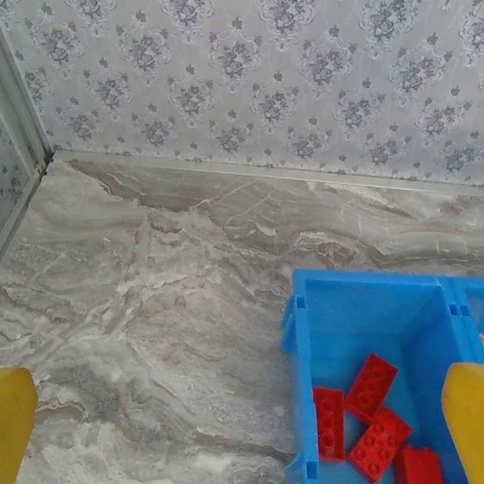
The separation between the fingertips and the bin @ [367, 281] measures 12.6 inches.
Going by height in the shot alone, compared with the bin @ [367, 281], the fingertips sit lower.
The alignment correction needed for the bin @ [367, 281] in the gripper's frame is 4.9 inches to the right and 5.3 inches down.
